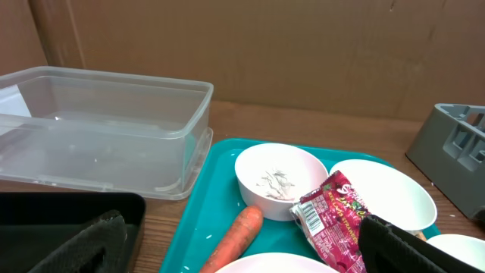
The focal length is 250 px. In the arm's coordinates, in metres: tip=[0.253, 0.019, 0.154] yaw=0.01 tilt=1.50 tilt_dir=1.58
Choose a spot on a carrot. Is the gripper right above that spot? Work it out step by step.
Carrot: at (239, 239)
Going straight down, the gripper lands: below the picture
Offset right in the picture ≈ 0.009 m
Offset up in the picture ≈ 0.099 m
Picture right, in the arm's axes = (cos(yaw), sin(yaw)) = (cos(0.01), sin(0.01)) = (1.000, 0.010)
Picture up, in the arm's axes = (-sin(yaw), cos(yaw)) = (-0.010, 1.000)
Move = offset right · picture right + offset up · picture up = 0.009 · (1.000, 0.010) + 0.099 · (-0.010, 1.000) = (0.008, 0.099) m
New position = tip + move = (0.253, 0.019) + (0.008, 0.099) = (0.261, 0.118) m
Distance to move = √(0.008² + 0.099²) = 0.099 m
Lined up (within 0.02 m)? 0.099 ≥ 0.02, so no
